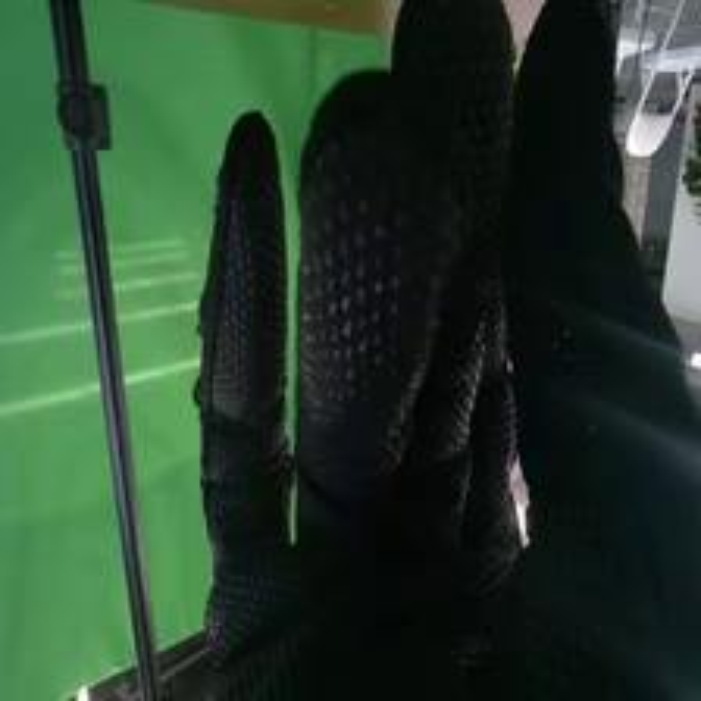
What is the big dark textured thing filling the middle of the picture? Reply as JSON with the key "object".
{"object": "black glove with a dotted grip pattern"}
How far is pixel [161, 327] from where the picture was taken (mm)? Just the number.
1091
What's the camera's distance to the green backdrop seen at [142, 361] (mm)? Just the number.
1074
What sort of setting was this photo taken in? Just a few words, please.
Indoors, by a green screen
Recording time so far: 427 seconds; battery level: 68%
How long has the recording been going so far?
The recording has been going for 427 seconds.
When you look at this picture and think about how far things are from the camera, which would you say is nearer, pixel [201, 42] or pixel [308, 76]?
pixel [201, 42]
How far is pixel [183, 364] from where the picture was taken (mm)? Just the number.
1140
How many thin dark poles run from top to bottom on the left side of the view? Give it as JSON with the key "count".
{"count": 1}
